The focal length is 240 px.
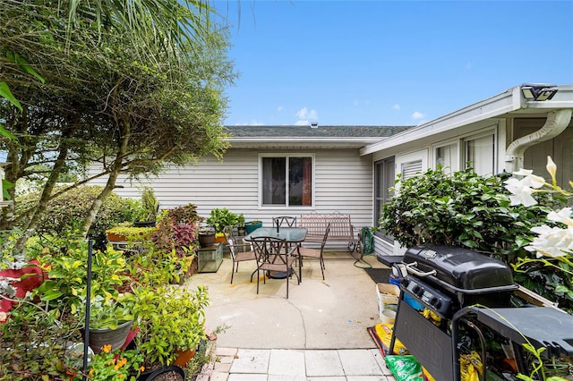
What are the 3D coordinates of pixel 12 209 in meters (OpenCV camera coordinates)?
(-2.15, 0.15, 1.92)

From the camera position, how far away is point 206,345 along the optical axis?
7.07ft

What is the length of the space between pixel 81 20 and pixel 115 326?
5.89 ft

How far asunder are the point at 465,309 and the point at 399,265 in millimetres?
989

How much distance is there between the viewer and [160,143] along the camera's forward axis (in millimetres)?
2527

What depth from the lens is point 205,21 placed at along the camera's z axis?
1.53m

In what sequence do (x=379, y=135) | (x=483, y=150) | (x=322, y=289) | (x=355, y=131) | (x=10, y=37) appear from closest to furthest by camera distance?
(x=10, y=37) < (x=483, y=150) < (x=322, y=289) < (x=379, y=135) < (x=355, y=131)

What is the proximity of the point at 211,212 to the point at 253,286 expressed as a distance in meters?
2.49

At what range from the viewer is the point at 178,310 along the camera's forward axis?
5.96 feet

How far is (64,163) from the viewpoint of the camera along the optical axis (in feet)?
7.26

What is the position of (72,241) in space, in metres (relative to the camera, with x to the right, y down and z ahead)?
(-1.42, 0.34, 1.62)

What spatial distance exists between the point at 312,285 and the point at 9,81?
393 cm

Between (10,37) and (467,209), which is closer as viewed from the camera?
(10,37)

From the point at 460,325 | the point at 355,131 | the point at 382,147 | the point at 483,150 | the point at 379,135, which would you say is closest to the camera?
the point at 460,325

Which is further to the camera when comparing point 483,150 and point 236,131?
point 236,131

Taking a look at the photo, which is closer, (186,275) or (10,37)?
(10,37)

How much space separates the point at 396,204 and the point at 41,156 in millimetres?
3316

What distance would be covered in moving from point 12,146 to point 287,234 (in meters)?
3.55

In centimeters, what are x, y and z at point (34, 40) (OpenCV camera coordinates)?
(-136, -81, 131)

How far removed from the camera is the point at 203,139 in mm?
2662

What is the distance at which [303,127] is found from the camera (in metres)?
8.70

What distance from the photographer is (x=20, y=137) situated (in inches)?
72.1

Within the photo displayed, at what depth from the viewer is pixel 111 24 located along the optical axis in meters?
1.48
